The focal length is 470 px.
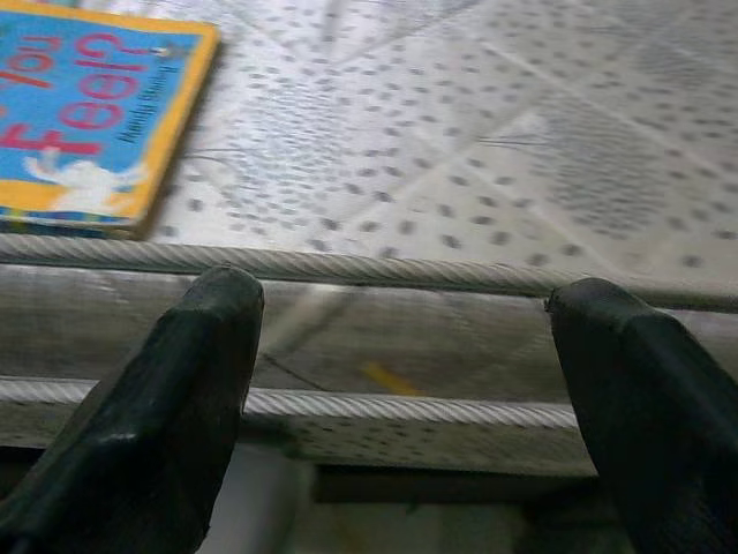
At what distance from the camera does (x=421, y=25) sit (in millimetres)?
306

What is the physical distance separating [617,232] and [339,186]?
0.421 feet

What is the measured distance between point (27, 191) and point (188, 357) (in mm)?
181

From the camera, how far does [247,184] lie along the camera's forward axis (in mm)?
215

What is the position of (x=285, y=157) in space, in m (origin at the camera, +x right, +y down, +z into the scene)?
(-0.041, -0.056, 0.227)

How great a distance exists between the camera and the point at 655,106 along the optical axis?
0.271m

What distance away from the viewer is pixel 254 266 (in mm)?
187

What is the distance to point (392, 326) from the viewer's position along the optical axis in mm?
191

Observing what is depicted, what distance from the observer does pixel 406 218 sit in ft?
0.688

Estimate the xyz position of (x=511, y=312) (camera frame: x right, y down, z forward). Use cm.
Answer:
(5.7, 1.6, 19.0)

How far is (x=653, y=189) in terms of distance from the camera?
0.231 metres

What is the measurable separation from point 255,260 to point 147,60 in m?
0.154

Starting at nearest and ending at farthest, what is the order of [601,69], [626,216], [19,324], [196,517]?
[196,517]
[19,324]
[626,216]
[601,69]

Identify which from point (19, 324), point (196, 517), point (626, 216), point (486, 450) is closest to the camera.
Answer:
point (196, 517)

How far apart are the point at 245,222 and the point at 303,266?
36mm

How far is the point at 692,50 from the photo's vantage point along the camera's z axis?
30.9cm

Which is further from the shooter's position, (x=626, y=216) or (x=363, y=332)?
(x=626, y=216)

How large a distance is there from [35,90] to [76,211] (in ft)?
0.296

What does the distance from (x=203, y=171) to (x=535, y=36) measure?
0.232 meters

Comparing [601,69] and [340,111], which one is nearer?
[340,111]

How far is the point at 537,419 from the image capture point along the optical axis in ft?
0.704

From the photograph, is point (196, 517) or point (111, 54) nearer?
point (196, 517)

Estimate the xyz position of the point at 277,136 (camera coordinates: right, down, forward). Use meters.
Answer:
(-0.046, -0.068, 0.235)
